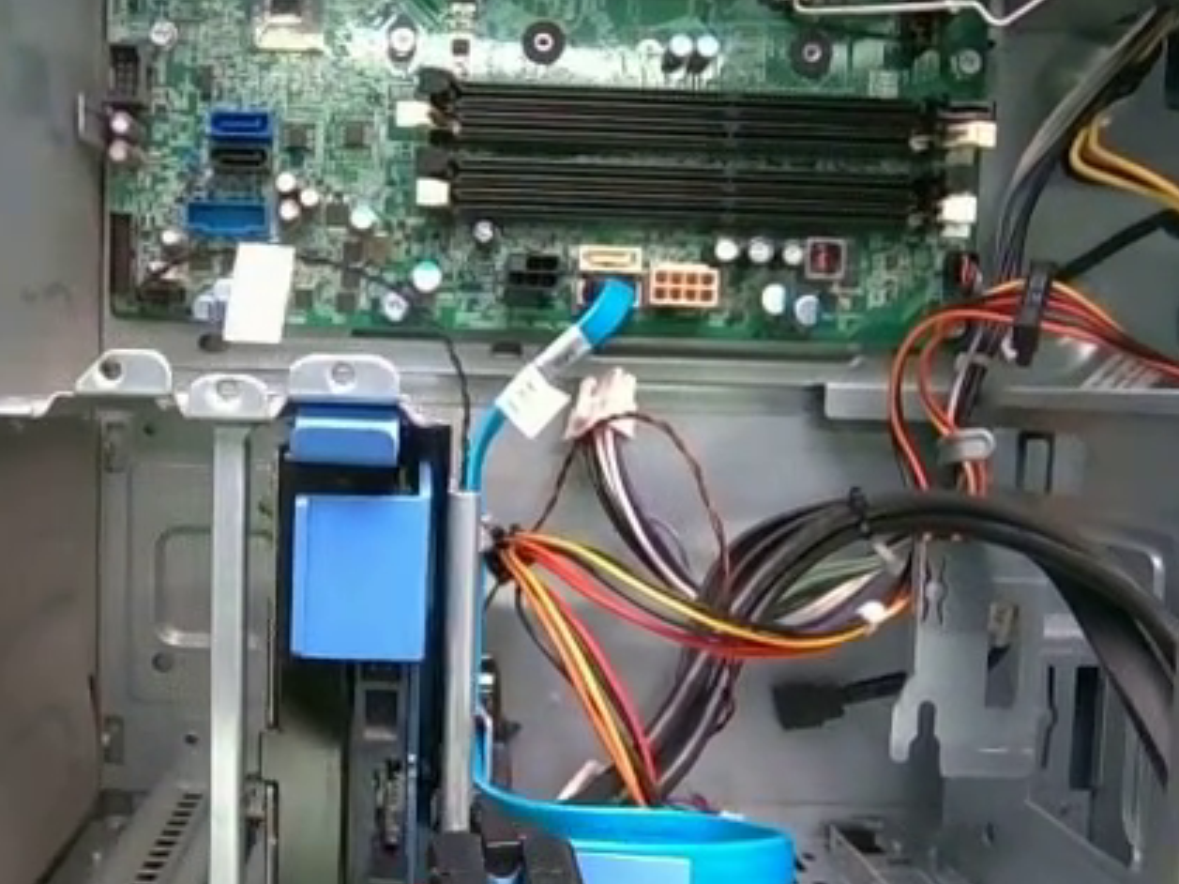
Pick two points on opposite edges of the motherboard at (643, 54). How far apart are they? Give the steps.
Physical span ≈ 24.3 cm
Endpoints: (111, 54), (989, 54)
Apparent span = 989 − 111 = 878 px
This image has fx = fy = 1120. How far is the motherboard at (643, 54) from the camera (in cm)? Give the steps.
Depth = focal length × physical span ÷ apparent span = 1120 × 24.3 ÷ 878 = 31.0 cm
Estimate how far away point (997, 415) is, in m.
0.292
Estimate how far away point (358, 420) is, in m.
0.172
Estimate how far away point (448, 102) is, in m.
0.293
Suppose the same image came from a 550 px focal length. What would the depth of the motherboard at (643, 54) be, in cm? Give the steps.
Depth = focal length × physical span ÷ apparent span = 550 × 24.3 ÷ 878 = 15.2 cm
